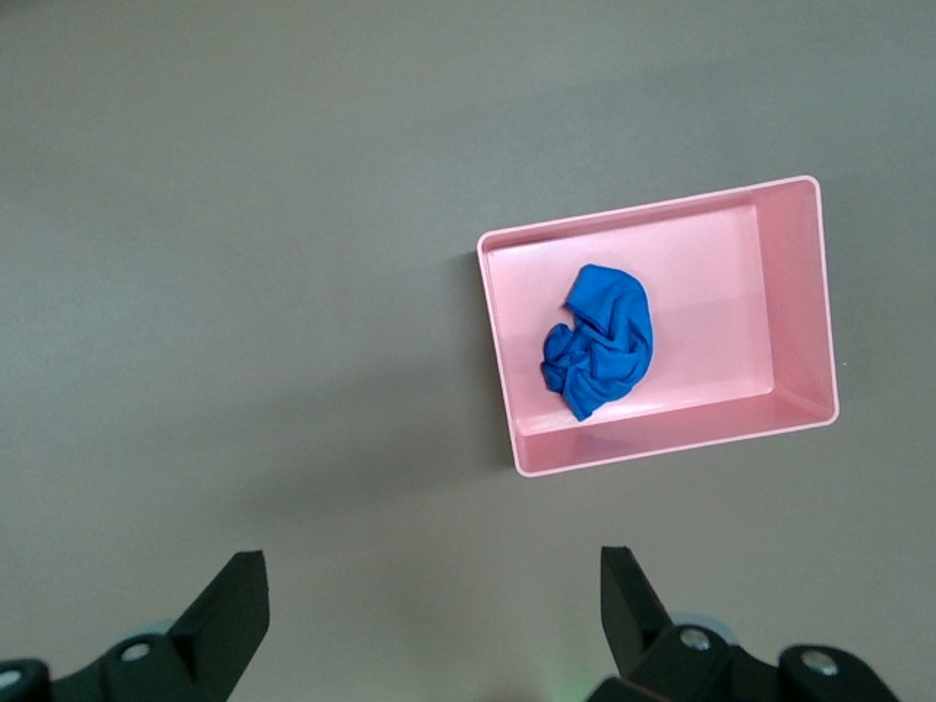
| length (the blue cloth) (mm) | 156 |
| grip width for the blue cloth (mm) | 107 |
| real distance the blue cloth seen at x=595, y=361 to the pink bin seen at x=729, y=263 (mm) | 188 |
